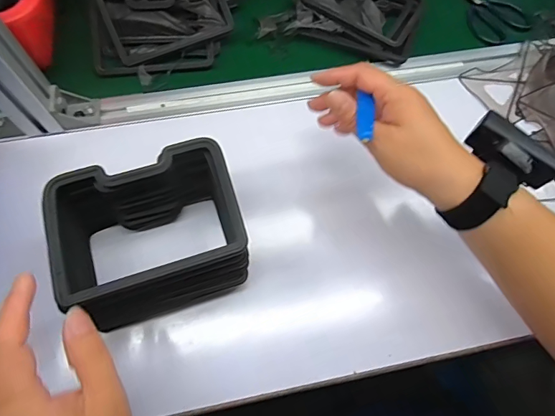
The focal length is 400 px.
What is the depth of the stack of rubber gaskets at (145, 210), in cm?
36.0
